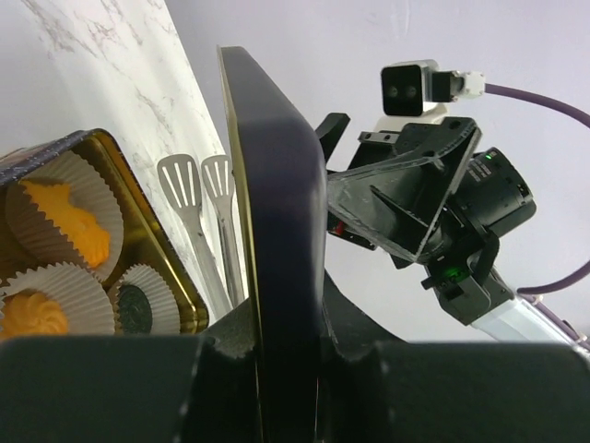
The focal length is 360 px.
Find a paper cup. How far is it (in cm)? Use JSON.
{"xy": [68, 285], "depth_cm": 20.2}
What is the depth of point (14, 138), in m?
0.216
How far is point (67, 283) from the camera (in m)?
0.201
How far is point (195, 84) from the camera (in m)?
0.527
